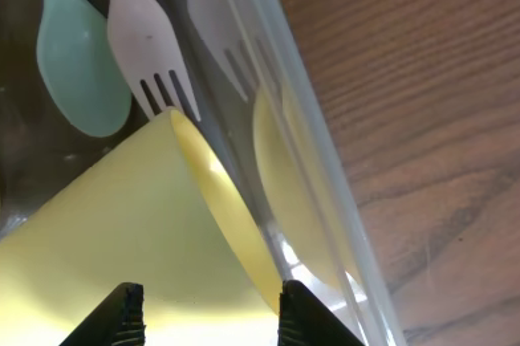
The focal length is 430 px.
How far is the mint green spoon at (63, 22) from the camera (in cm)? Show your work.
Actual size ≈ 2.3 cm
Endpoints: (38, 32), (97, 11)
Size in the image = √((97 − 38)² + (32 − 11)²) = 63 px
Depth = focal length × actual size ÷ size in the image = 430 × 2.3 ÷ 63 = 15.7 cm
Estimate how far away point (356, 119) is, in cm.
18.2
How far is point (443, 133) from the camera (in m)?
0.185
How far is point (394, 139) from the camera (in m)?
0.184
